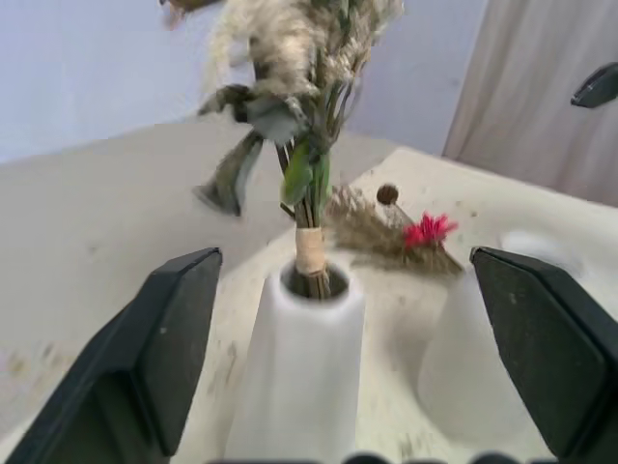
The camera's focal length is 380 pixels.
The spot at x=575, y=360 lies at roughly 6.5 centimetres from the camera.
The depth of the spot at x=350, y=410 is 18.8 centimetres.
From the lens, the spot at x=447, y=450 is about 24.9 centimetres away.
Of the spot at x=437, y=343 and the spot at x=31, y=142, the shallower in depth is the spot at x=437, y=343.
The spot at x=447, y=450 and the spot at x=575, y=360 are 22.5 centimetres apart.
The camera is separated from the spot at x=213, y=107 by 11.0 centimetres.
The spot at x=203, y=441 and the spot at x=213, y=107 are 21.3 centimetres apart.
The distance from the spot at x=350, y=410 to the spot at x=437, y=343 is 8.9 centimetres.
